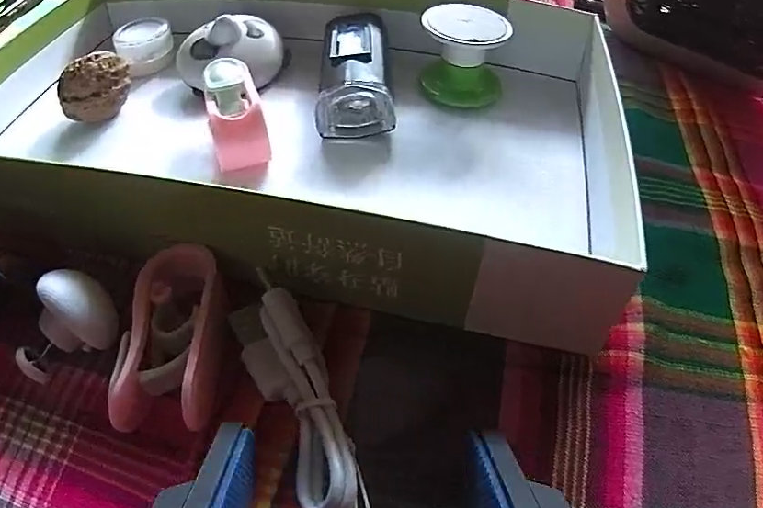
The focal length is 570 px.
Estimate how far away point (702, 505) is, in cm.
11.6
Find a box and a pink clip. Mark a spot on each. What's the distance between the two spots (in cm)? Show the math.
Box: pixel (366, 232), depth ≈ 12.6 cm
Pink clip: pixel (172, 348), depth ≈ 13.4 cm
Gap across the image ≈ 5.4 cm
Depth gap = 13.4 − 12.6 = 0.8 cm
Total distance = √(gap across the image² + depth gap²) = √(5.4² + 0.8²) = 5.5 cm
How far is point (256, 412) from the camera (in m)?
0.135
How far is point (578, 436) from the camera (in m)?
0.129
